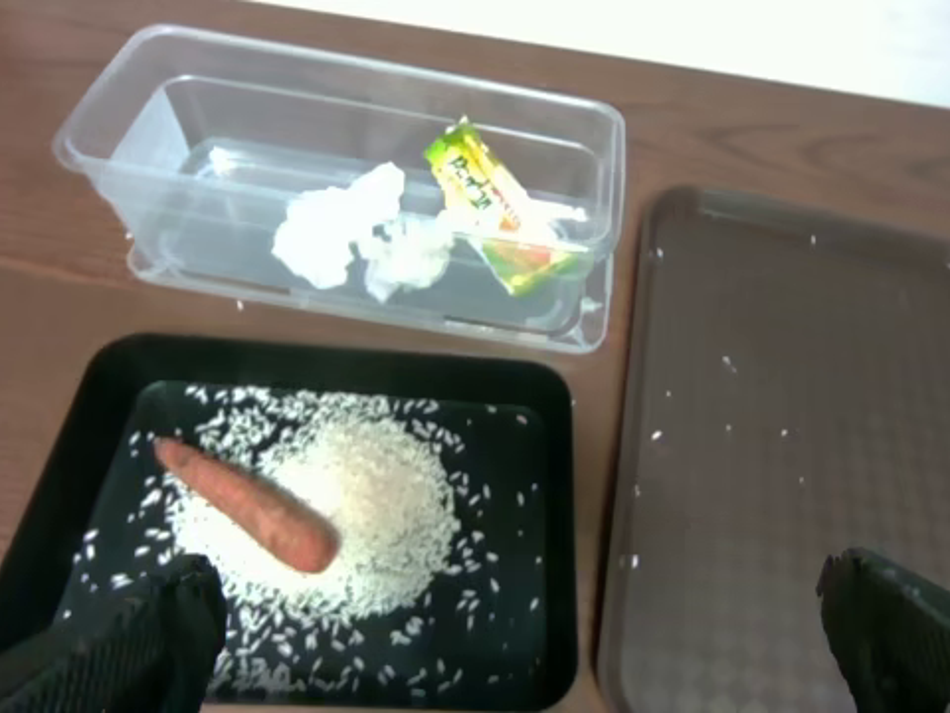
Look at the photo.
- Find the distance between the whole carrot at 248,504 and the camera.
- Close to 34.0 centimeters.
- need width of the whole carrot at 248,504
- Probably around 2.7 centimeters.
